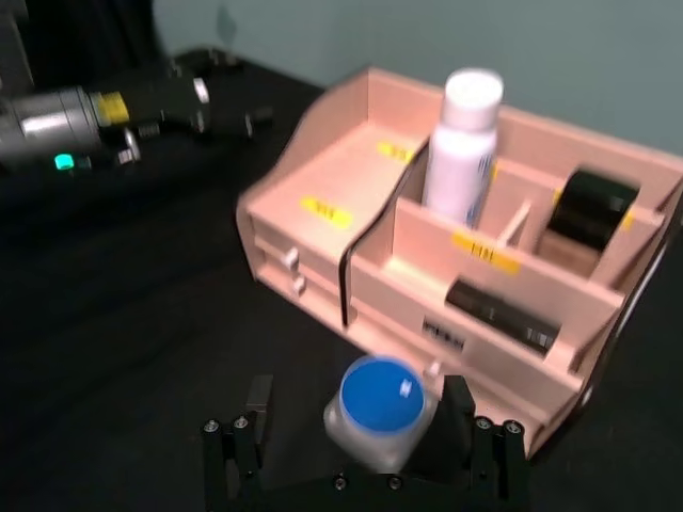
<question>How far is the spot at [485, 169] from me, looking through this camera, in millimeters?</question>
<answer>From the lens, the spot at [485, 169] is about 278 millimeters away.</answer>
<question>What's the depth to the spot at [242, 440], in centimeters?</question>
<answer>The estimated depth of the spot at [242, 440] from the camera is 13.1 centimeters.</answer>
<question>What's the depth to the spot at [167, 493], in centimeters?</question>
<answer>The z-distance from the camera to the spot at [167, 493] is 28.2 centimeters.</answer>
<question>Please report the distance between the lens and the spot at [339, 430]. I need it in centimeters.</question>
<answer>In this image, the depth of the spot at [339, 430] is roughly 27.5 centimeters.</answer>
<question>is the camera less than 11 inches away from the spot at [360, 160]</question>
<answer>no</answer>
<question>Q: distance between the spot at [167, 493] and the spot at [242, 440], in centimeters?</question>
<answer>A string stretched from the spot at [167, 493] to the spot at [242, 440] would measure 20.2 centimeters.</answer>
